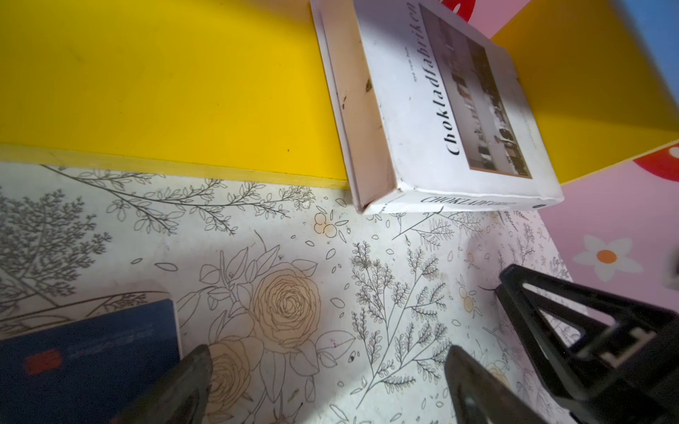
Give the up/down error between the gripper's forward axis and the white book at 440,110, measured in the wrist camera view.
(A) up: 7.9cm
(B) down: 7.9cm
A
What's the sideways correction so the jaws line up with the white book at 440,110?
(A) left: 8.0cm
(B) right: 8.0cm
B
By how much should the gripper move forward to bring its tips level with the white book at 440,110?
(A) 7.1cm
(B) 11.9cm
B
